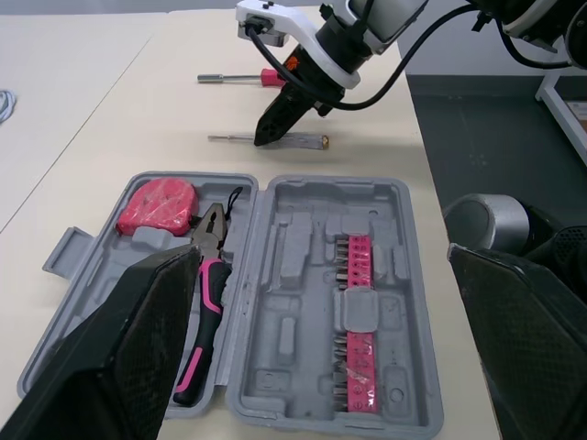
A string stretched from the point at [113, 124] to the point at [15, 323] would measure 24.8 centimetres.
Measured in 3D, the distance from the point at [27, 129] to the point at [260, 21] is 31.8 centimetres.
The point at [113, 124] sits 41.8 centimetres from the camera.
